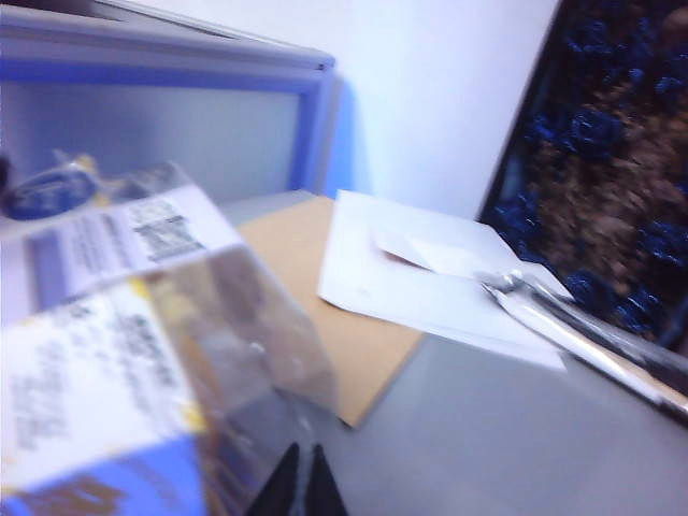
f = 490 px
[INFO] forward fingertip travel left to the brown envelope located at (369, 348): 11.7 centimeters
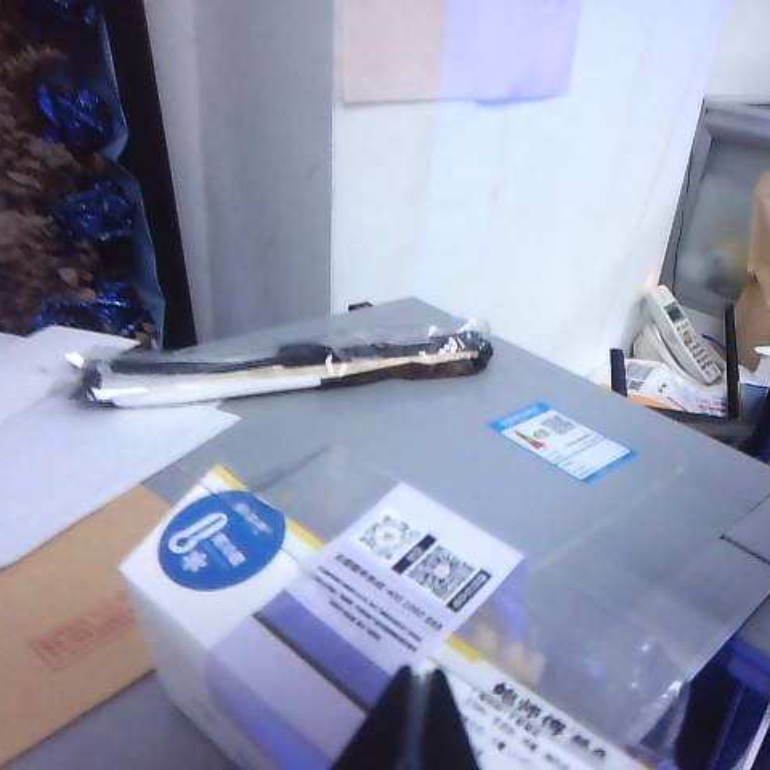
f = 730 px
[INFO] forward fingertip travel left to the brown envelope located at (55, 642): 9.2 centimeters
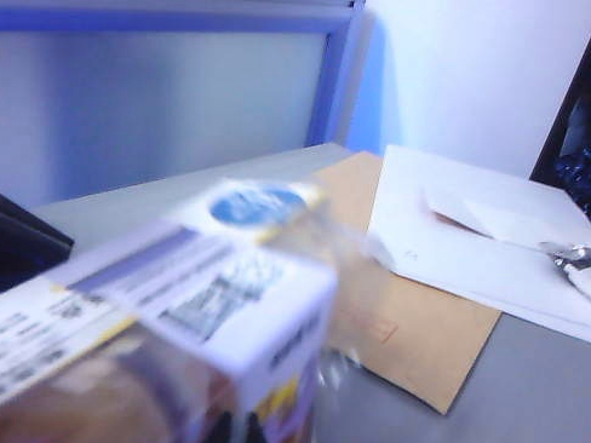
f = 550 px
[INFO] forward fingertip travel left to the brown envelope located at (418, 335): 11.1 centimeters
